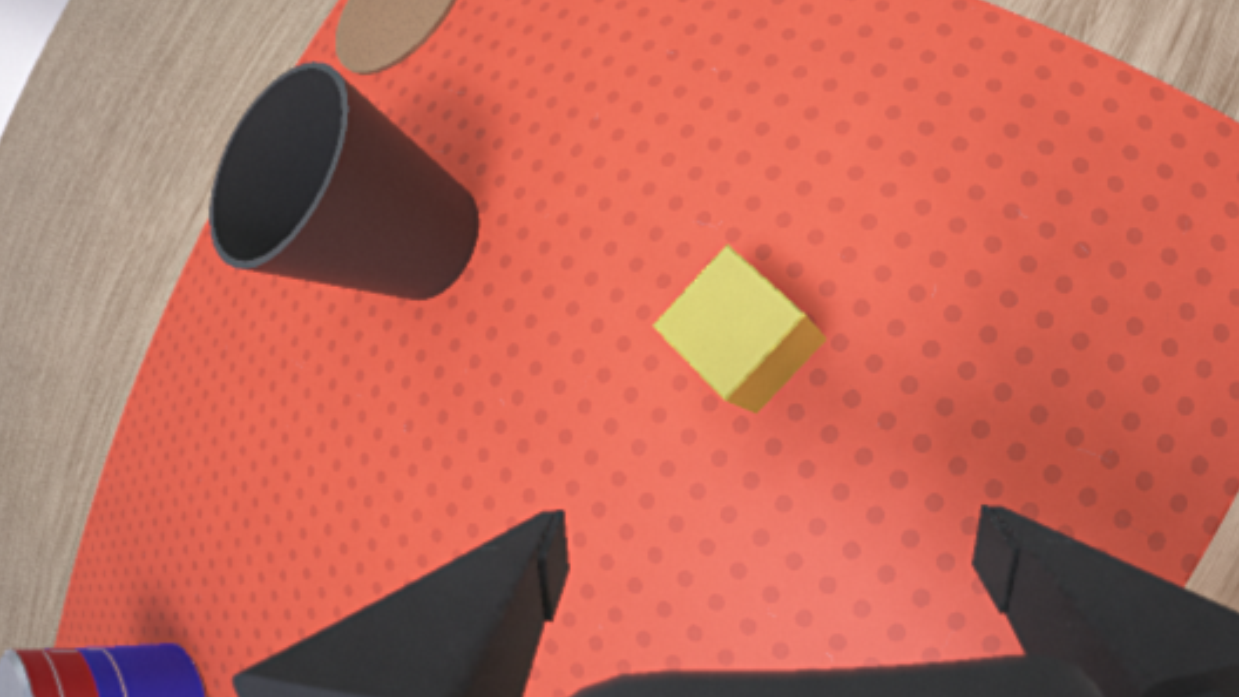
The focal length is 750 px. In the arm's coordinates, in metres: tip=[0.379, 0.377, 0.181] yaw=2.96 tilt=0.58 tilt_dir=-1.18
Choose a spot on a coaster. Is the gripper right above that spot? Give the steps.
Coaster: pixel (400, 3)
Spot straight below the gripper: (876, 521)
Gap right in the picture ≈ -0.250 m
Gap up in the picture ≈ 0.282 m
Picture right, in the arm's axes = (cos(yaw), sin(yaw)) = (cos(2.96), sin(2.96)) = (-0.984, 0.181)
Picture up, in the arm's axes = (-sin(yaw), cos(yaw)) = (-0.181, -0.984)
Move = gap right · picture right + gap up · picture up = -0.250 · (-0.984, 0.181) + 0.282 · (-0.181, -0.984) = (0.195, -0.323) m
New position = tip + move = (0.379, 0.377) + (0.195, -0.323) = (0.574, 0.054) m
Length of the move = √(0.195² + (-0.323)²) = 0.377 m
Lined up (within 0.02 m)? 0.377 ≥ 0.02, so no
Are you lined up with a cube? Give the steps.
Cube: pixel (740, 332)
Spot straight below the gripper: (876, 521)
Gap right in the picture ≈ -0.035 m
Gap up in the picture ≈ 0.060 m
Picture right, in the arm's axes = (cos(yaw), sin(yaw)) = (cos(2.96), sin(2.96)) = (-0.984, 0.181)
Picture up, in the arm's axes = (-sin(yaw), cos(yaw)) = (-0.181, -0.984)
Move = gap right · picture right + gap up · picture up = -0.035 · (-0.984, 0.181) + 0.060 · (-0.181, -0.984) = (0.024, -0.065) m
New position = tip + move = (0.379, 0.377) + (0.024, -0.065) = (0.403, 0.312) m
Length of the move = √(0.024² + (-0.065)²) = 0.069 m
Lined up (within 0.02 m)? 0.069 ≥ 0.02, so no
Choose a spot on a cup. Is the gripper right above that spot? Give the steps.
Cup: pixel (362, 205)
Spot straight below the gripper: (876, 521)
Gap right in the picture ≈ -0.164 m
Gap up in the picture ≈ 0.108 m
Picture right, in the arm's axes = (cos(yaw), sin(yaw)) = (cos(2.96), sin(2.96)) = (-0.984, 0.181)
Picture up, in the arm's axes = (-sin(yaw), cos(yaw)) = (-0.181, -0.984)
Move = gap right · picture right + gap up · picture up = -0.164 · (-0.984, 0.181) + 0.108 · (-0.181, -0.984) = (0.142, -0.136) m
New position = tip + move = (0.379, 0.377) + (0.142, -0.136) = (0.521, 0.241) m
Length of the move = √(0.142² + (-0.136)²) = 0.197 m
Lined up (within 0.02 m)? 0.197 ≥ 0.02, so no
